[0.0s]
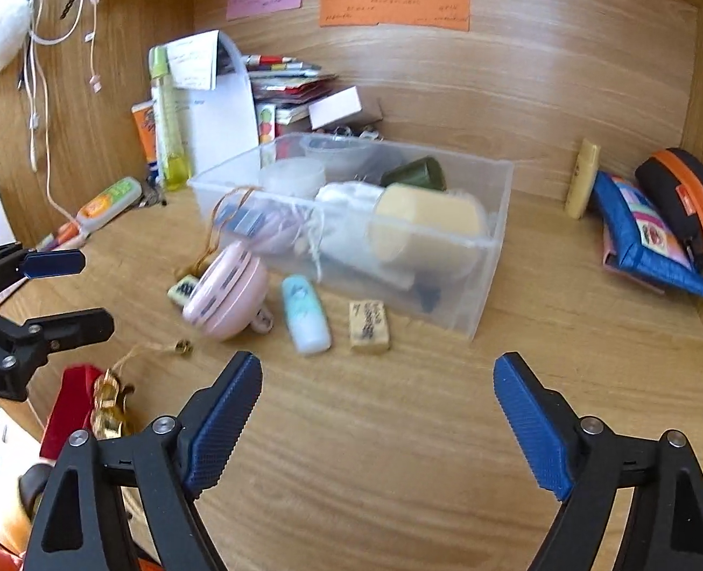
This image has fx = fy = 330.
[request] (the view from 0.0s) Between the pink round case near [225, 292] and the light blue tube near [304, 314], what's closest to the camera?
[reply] the pink round case
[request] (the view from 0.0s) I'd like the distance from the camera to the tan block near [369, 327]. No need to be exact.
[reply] 21 cm
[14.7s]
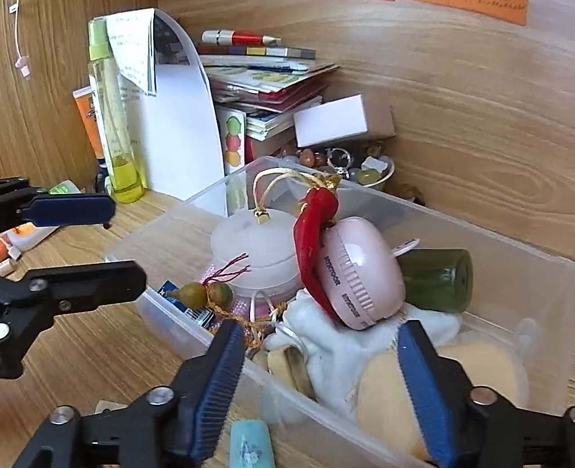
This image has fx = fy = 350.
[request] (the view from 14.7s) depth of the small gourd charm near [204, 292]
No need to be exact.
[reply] 21 cm
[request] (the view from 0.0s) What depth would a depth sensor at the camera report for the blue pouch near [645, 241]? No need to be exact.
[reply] 21 cm
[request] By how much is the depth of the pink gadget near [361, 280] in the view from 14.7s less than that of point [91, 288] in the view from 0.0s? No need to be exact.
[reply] 9 cm
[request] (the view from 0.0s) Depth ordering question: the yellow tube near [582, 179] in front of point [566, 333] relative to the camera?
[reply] no
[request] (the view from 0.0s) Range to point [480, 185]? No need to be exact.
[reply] 30 cm
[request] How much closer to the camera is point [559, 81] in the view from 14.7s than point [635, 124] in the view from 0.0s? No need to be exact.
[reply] 6 cm
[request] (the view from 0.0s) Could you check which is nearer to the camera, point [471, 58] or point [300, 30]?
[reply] point [471, 58]
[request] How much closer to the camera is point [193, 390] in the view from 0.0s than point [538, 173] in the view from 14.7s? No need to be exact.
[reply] 8 cm
